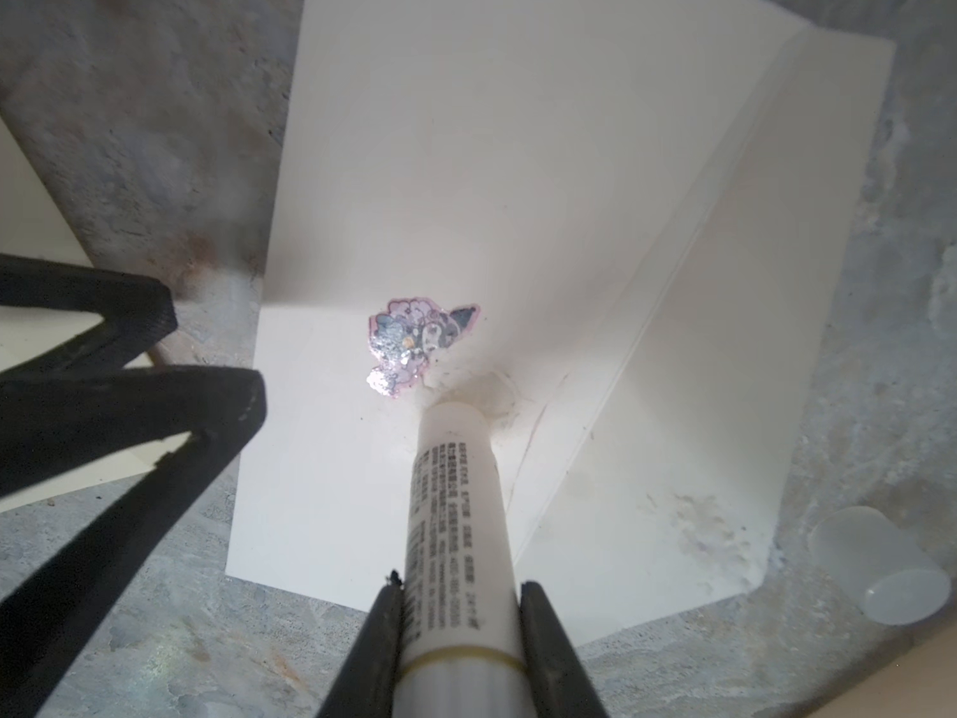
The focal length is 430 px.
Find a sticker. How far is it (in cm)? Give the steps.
Position in the image: (415, 328)
Edge pixels: (386, 307), (432, 354)
Size in pixels = sqrt((432 - 386)^2 + (354 - 307)^2) = 66 px
Physical size ≈ 1.9 cm
Distance = focal length * physical size / size in pixels = 430 * 1.9 / 66 = 12.4 cm
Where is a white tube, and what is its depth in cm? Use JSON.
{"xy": [461, 676], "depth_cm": 6.8}
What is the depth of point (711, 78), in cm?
10.2
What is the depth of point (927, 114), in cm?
10.3
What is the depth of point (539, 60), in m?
0.102
